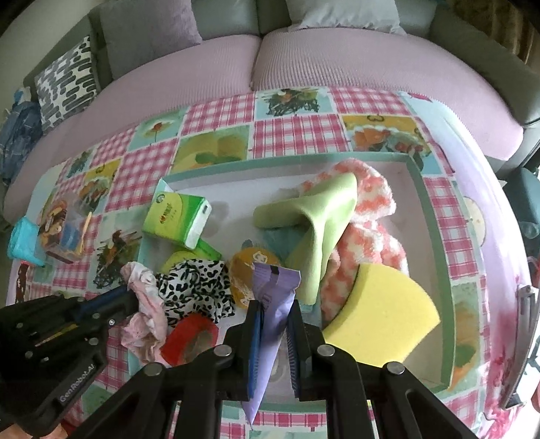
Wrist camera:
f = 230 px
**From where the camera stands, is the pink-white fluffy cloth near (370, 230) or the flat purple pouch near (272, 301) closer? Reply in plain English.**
For the pink-white fluffy cloth near (370, 230) versus the flat purple pouch near (272, 301), closer to the camera is the flat purple pouch.

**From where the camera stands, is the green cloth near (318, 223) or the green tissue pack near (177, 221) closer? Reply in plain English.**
For the green cloth near (318, 223) versus the green tissue pack near (177, 221), closer to the camera is the green cloth.

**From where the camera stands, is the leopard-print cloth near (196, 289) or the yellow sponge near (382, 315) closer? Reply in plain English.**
For the leopard-print cloth near (196, 289) versus the yellow sponge near (382, 315), closer to the camera is the yellow sponge.

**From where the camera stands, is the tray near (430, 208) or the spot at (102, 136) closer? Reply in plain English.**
For the tray near (430, 208) versus the spot at (102, 136), closer to the camera is the tray near (430, 208).

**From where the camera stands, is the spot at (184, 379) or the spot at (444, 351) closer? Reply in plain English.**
For the spot at (184, 379) versus the spot at (444, 351), closer to the camera is the spot at (184, 379).

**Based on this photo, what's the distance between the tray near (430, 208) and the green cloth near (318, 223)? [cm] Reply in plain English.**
Between the tray near (430, 208) and the green cloth near (318, 223), the distance is 13.5 centimetres.

